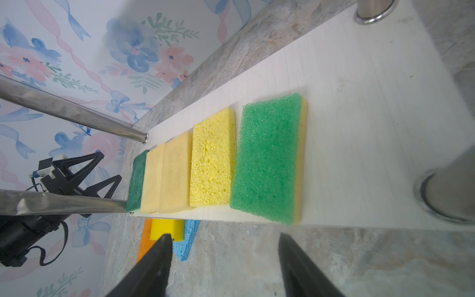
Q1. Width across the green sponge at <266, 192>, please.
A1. 70 mm

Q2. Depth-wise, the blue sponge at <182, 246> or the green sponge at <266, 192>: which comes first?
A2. The green sponge

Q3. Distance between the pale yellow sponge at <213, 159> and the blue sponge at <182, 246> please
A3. 197 mm

